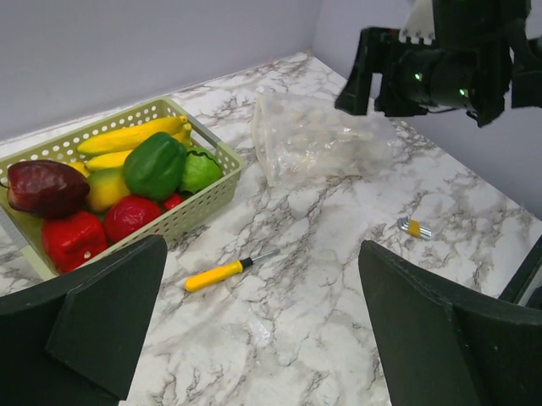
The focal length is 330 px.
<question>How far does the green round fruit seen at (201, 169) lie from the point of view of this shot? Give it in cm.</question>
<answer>Looks like 48.8cm.</answer>
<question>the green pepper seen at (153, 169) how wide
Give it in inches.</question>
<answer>3.7in or so.</answer>
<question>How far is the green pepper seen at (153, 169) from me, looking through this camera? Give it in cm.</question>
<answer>Around 43.6cm.</answer>
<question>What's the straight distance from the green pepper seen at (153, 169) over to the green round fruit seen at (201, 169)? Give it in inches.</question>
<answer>Close to 2.9in.</answer>
